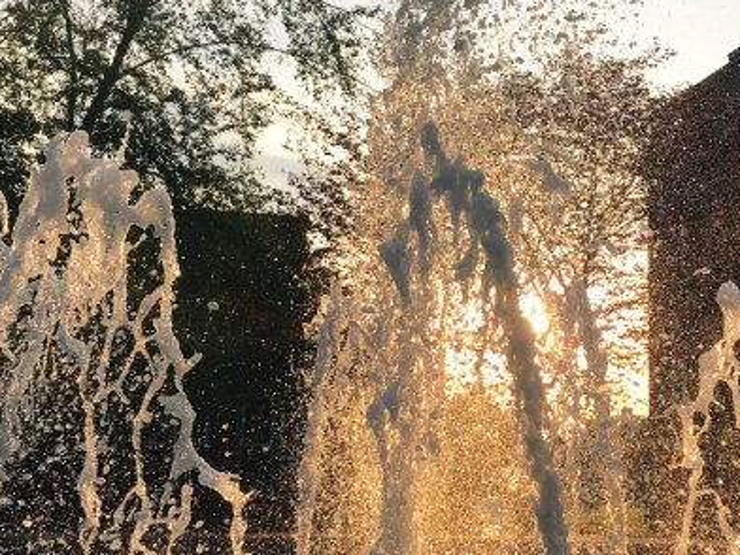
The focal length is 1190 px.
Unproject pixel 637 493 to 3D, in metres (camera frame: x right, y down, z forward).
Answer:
(5.38, 4.35, 23.44)

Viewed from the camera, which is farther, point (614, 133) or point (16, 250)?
point (614, 133)

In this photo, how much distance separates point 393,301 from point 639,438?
45.5 ft

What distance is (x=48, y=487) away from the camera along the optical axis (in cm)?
2172

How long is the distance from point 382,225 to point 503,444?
3.62m

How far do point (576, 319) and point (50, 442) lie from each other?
530 inches

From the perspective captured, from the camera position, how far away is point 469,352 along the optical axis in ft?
29.8

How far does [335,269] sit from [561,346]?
12427 millimetres

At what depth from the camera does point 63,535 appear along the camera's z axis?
19489mm

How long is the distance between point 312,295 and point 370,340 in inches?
494

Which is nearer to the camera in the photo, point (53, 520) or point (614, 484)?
point (614, 484)

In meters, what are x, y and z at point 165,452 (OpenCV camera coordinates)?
(-3.67, 3.17, 21.87)

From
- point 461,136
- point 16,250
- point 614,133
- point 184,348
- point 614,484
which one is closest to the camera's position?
point 16,250

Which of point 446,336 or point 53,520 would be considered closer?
point 446,336

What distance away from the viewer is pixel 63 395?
1913 cm

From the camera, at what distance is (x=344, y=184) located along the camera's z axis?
2541 centimetres

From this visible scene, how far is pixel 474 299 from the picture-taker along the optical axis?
9.03m

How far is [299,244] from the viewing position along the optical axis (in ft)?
79.4

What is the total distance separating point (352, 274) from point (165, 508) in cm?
583

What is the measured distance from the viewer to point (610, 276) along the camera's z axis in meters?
25.8

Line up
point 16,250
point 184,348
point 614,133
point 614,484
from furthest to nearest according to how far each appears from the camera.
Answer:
point 614,133 → point 184,348 → point 614,484 → point 16,250

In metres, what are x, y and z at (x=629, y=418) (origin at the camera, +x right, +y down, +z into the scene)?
(5.27, 2.85, 23.76)

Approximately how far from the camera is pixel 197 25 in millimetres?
22468
